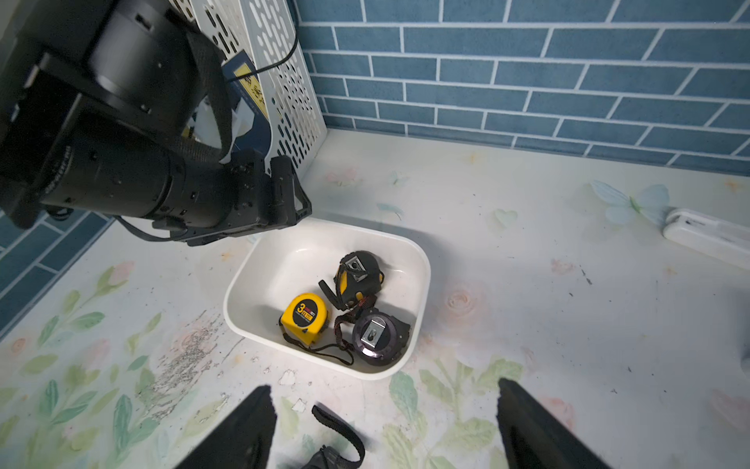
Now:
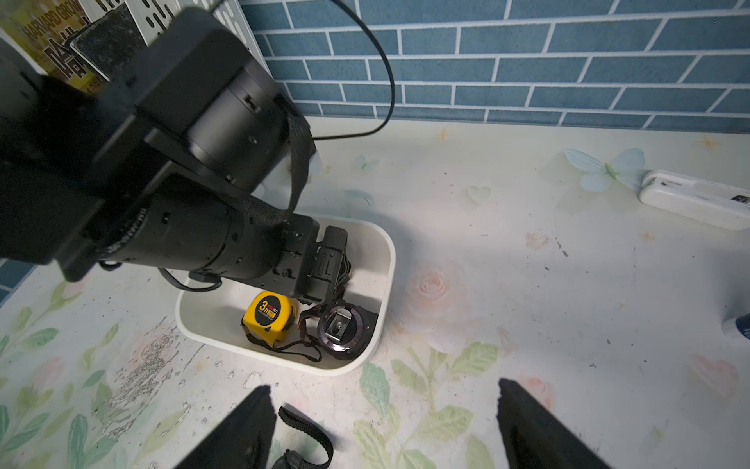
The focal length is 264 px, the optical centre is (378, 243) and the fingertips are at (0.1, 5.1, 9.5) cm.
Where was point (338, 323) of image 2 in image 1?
[373, 331]
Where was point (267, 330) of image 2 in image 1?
[304, 332]
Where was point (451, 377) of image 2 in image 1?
[476, 391]
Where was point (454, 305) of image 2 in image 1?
[480, 322]
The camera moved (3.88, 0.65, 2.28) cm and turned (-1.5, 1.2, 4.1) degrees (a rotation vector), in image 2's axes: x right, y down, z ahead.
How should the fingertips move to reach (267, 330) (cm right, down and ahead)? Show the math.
In image 1: (304, 332)
Lens distortion: small
Without the rotation = (304, 332) rotated by (1.5, -1.2, -4.1) degrees = (305, 330)
Shift in x = 305 - 267 = 38 px
Pixels from centre = 305 - 378 = -73 px
Depth = (focal length * move right - pixels from centre * move ahead) / shift = (264 * 3.88 - (-73) * 2.28) / 38 = (1024.32 - (-166.44)) / 38 = 1190.76 / 38 = 31.3 cm
Right of the camera ≈ -13.2 cm
Down from the camera ≈ 9.7 cm
From the fingertips = (right, down, depth) - fingertips = (-13.2, 9.7, 31.3) - (0.1, 5.1, 9.5) = (-13.3, 4.6, 21.8) cm
Between the fingers? no
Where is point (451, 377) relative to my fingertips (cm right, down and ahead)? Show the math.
In image 1: (476, 391)
Lens distortion: small
Without the rotation = (476, 391) rotated by (1.5, -1.2, -4.1) degrees = (478, 374)
Shift in x = 478 - 451 = 27 px
Pixels from centre = 478 - 378 = 100 px
Depth = (focal length * move right - pixels from centre * move ahead) / shift = (264 * 3.88 - 100 * 2.28) / 27 = (1024.32 - 228) / 27 = 796.32 / 27 = 29.5 cm
Right of the camera ≈ 8.2 cm
Down from the camera ≈ 14.0 cm
From the fingertips = (right, down, depth) - fingertips = (8.2, 14.0, 29.5) - (0.1, 5.1, 9.5) = (8.1, 8.9, 20.0) cm
Between the fingers? no
